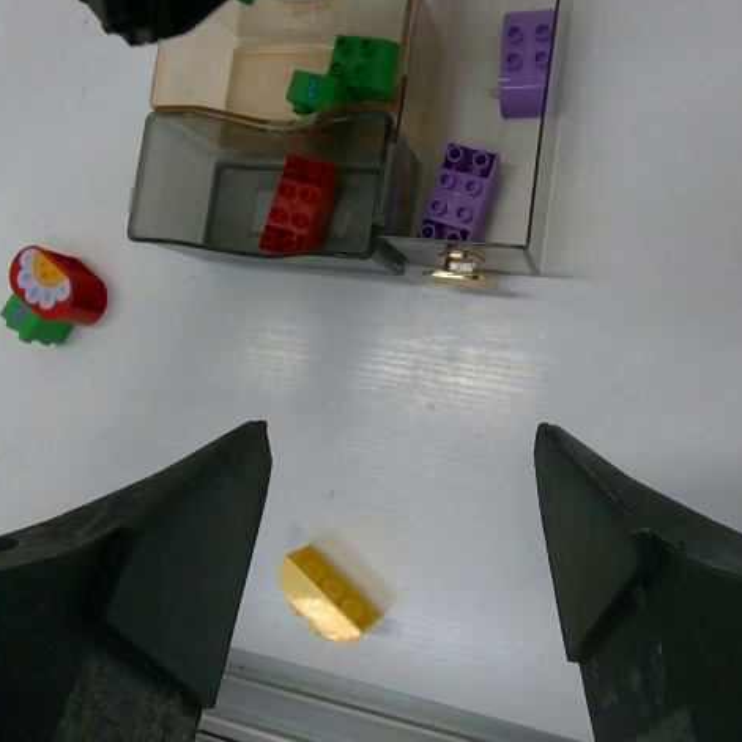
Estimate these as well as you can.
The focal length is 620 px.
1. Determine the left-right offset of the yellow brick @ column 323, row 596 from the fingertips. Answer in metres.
0.051 m left
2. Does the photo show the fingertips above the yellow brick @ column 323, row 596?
Yes
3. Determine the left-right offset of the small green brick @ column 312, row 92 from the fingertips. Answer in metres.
0.064 m left
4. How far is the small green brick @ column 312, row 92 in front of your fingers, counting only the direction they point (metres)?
Approximately 0.283 m
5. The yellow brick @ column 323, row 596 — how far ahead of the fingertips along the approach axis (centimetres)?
Approximately 4.1 cm
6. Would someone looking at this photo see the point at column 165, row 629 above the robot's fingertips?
No
